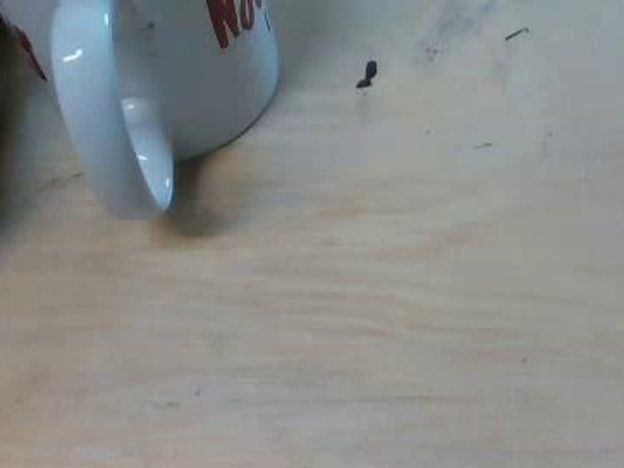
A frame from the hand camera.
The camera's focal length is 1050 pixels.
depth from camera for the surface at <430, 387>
0.305 m
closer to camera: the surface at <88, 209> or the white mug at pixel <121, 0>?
the white mug at pixel <121, 0>
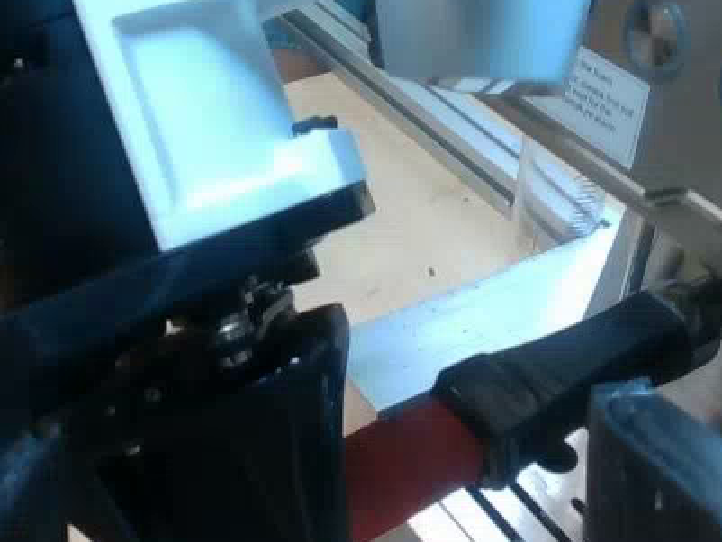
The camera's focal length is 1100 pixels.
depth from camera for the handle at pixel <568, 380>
0.285 m
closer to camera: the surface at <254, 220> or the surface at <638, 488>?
the surface at <638, 488>
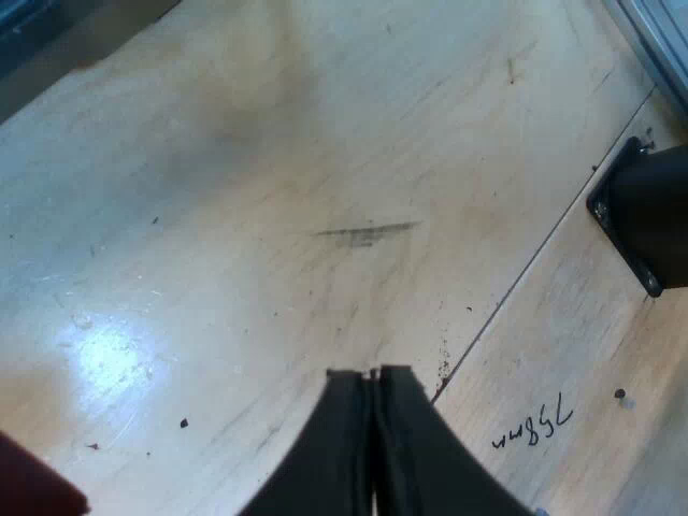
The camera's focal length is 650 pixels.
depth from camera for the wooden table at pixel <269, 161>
0.335 m
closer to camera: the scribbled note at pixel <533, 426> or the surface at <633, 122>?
the scribbled note at pixel <533, 426>
